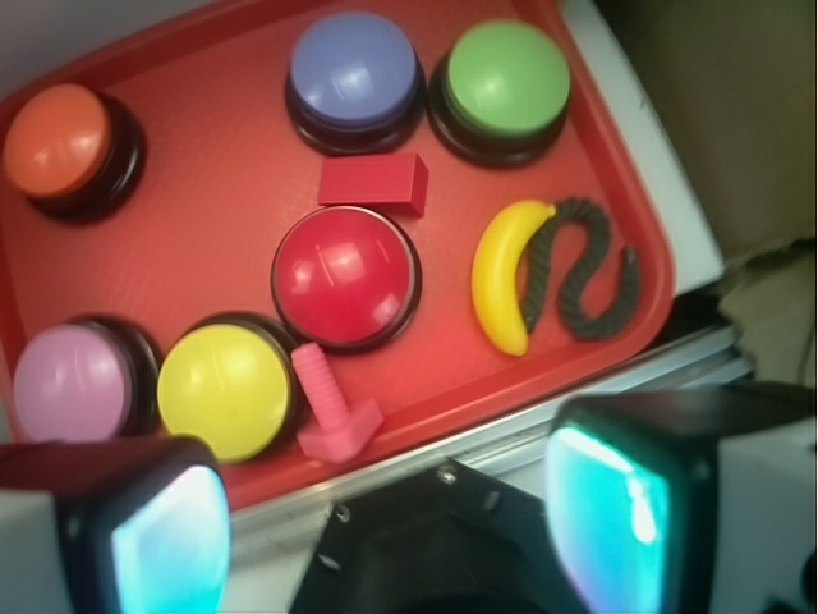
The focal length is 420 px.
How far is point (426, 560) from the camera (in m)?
0.177
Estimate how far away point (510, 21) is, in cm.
26.3
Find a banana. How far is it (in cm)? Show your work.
Location: (500, 271)
Endpoints: (492, 342), (521, 201)
Span in pixels = √((521 − 492)² + (342 − 201)²) = 144 px
Real span ≈ 8.2 cm
Depth = focal length × real span / span in pixels = 420 × 8.2 / 144 = 23.9 cm
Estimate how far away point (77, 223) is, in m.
0.251
